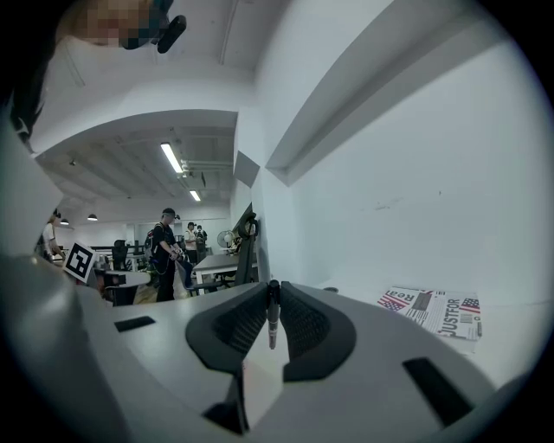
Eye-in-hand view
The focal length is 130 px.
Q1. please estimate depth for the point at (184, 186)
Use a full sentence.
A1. The camera sees the point at (184, 186) at a depth of 371.8 cm.

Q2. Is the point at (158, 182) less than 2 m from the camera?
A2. No

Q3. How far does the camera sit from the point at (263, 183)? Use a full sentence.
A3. The z-distance from the camera to the point at (263, 183) is 85.8 cm.

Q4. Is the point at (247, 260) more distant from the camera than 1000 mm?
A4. No

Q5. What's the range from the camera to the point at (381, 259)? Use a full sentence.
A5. The depth of the point at (381, 259) is 35.5 cm.

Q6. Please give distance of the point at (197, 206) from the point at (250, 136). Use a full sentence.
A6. The distance of the point at (197, 206) from the point at (250, 136) is about 498.4 cm.

